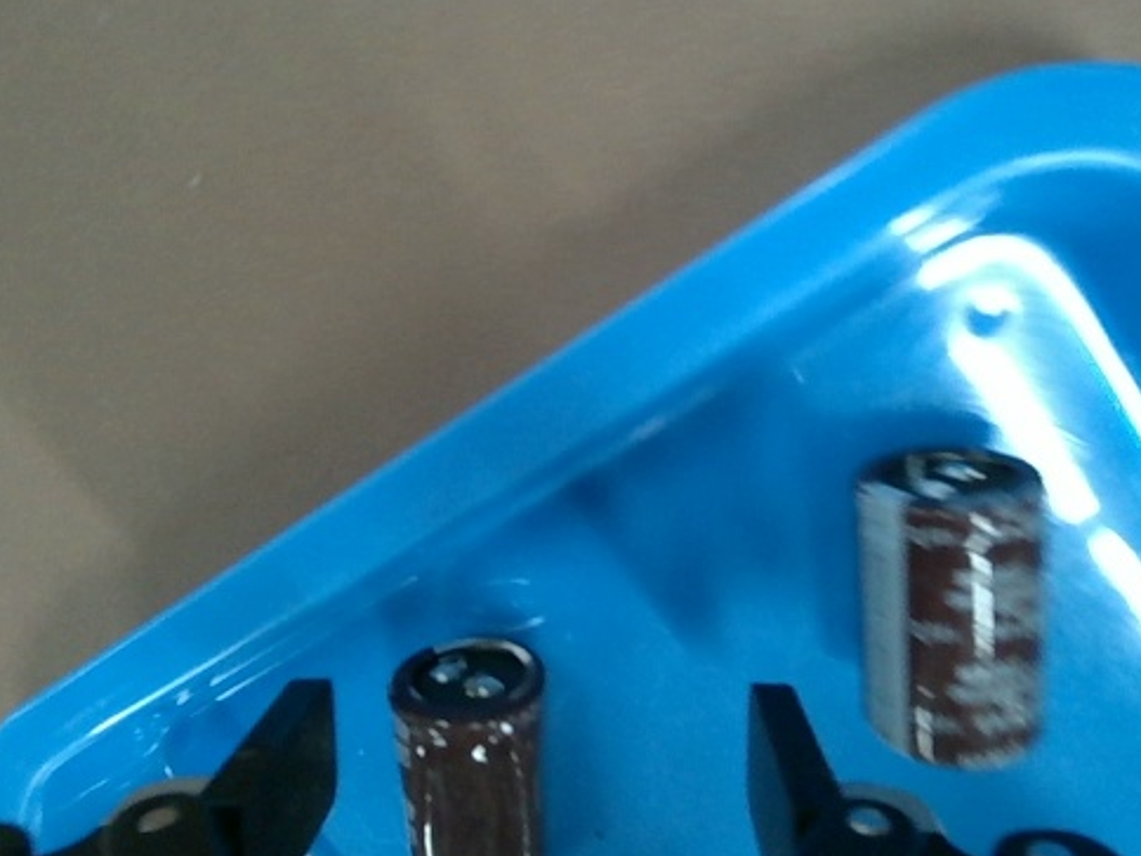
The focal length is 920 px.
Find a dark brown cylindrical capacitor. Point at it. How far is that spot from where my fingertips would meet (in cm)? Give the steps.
Where the fingertips would meet: pixel (539, 749), depth ~ 16.4 cm
Dark brown cylindrical capacitor: pixel (465, 699), depth ~ 16.3 cm
Forward = object depth - fingertip depth = 16.3 - 16.4 = -0.1 cm
Right of the fingertips ~ -1.3 cm
Down from the fingertips ~ -0.9 cm
Total distance = sqrt(forward**2 + right**2 + down**2) = sqrt((-0.1)**2 + (-1.3)**2 + (-0.9)**2) = 1.6 cm
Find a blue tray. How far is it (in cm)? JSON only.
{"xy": [1078, 274], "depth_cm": 14.8}
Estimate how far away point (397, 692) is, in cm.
16.5
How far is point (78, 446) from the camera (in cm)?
19.2
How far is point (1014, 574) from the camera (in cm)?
14.0
